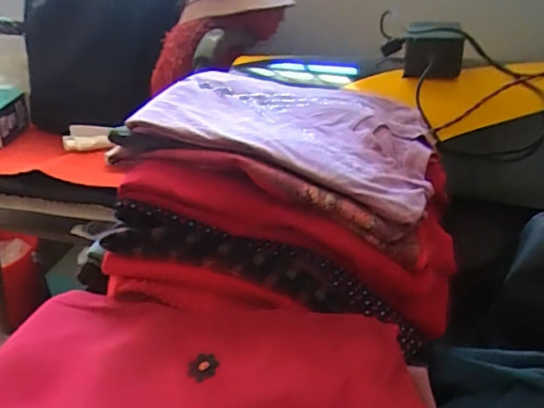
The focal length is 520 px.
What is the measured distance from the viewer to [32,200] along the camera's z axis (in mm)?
878

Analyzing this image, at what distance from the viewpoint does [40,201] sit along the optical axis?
871 millimetres

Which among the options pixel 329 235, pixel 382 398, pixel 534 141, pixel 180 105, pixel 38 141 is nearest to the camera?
pixel 382 398

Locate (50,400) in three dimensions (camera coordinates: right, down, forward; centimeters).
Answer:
(-14.7, 13.0, 34.3)

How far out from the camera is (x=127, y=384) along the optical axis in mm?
358

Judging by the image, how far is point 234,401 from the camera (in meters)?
0.354

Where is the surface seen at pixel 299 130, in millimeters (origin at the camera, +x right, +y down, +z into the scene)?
(28, -76, 532)

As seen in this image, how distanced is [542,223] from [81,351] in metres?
0.446

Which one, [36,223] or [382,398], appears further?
[36,223]

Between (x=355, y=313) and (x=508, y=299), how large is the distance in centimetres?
21.1

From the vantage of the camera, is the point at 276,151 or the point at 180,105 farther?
the point at 180,105

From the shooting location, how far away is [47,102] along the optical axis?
1.233m

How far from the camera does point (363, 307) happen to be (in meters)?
0.415

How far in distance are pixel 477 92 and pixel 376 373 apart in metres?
0.545

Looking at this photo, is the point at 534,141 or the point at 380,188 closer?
the point at 380,188

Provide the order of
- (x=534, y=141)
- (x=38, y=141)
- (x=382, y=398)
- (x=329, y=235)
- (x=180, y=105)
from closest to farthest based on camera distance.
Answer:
(x=382, y=398) → (x=329, y=235) → (x=180, y=105) → (x=534, y=141) → (x=38, y=141)

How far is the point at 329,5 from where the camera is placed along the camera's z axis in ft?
3.811

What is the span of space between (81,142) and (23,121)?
8.27 inches

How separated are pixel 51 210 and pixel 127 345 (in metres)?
0.568

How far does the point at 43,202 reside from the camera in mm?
871

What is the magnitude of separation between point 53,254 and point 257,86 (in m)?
0.777

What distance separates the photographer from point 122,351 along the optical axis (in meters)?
0.380

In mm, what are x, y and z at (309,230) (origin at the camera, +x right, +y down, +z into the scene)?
(30, 21, 418)
